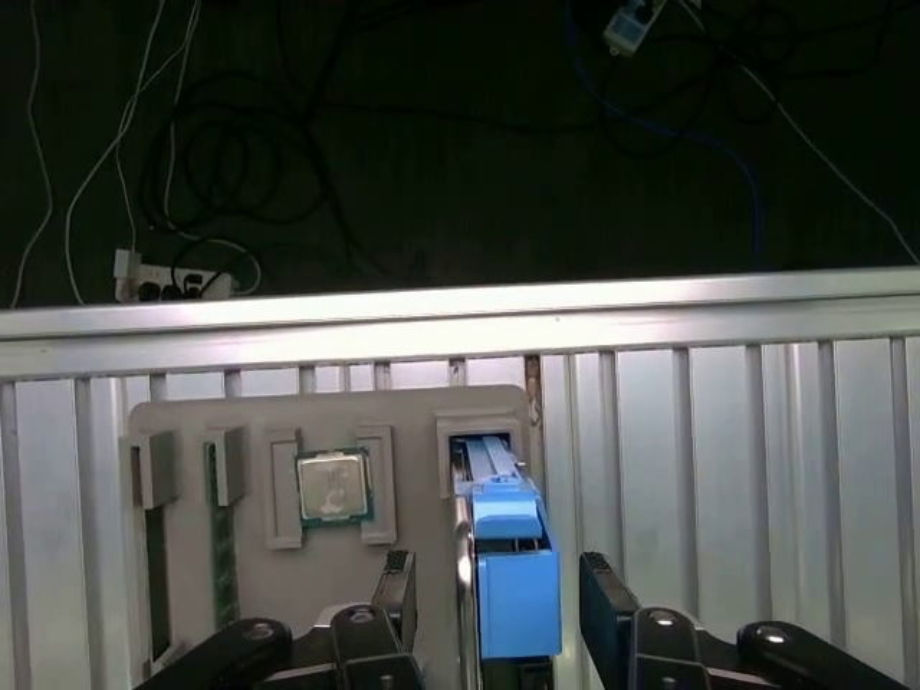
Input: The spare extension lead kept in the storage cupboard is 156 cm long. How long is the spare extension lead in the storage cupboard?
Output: 156 cm
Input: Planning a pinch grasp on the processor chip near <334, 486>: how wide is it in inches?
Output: About 1.4 in
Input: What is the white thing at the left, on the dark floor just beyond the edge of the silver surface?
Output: A power strip
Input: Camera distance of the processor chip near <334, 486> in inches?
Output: About 11.0 in
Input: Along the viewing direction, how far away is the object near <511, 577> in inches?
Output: About 5.6 in
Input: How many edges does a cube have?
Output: A cube has twelve edges.
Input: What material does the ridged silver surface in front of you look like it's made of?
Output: Metal
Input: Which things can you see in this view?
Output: Grey plate, processor, blue object, cables, power strips, gripper
